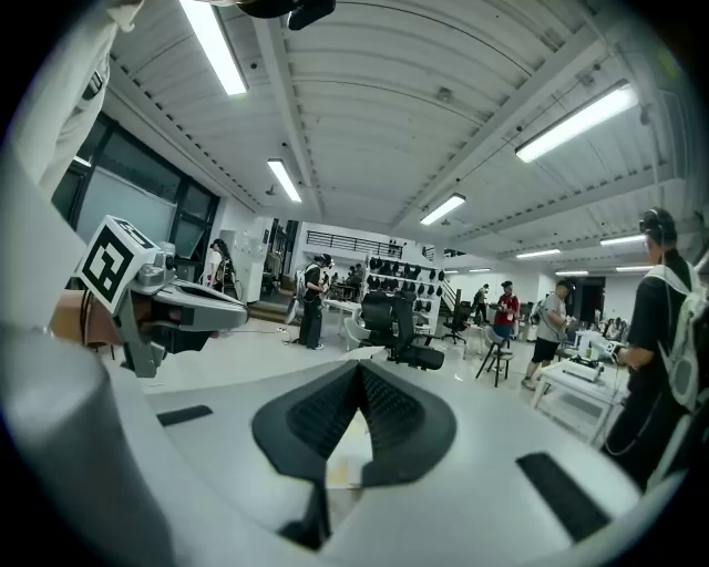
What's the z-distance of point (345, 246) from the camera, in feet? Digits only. 17.7
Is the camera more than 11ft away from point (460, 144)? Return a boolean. False
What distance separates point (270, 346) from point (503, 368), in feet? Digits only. 13.2
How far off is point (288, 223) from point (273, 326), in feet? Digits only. 11.8
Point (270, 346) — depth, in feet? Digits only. 7.8
